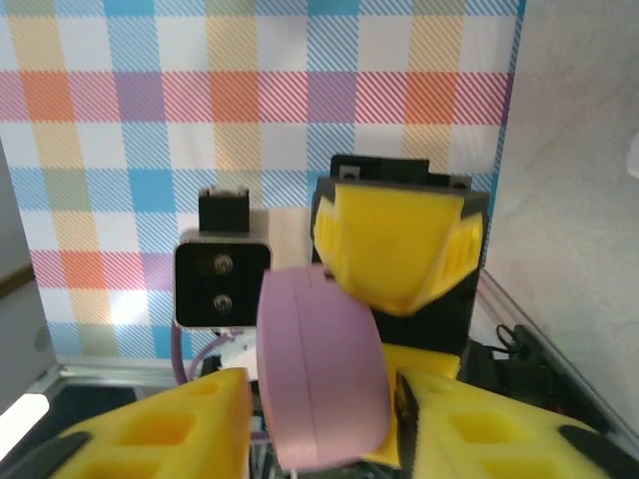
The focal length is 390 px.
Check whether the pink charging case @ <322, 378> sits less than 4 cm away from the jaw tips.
yes
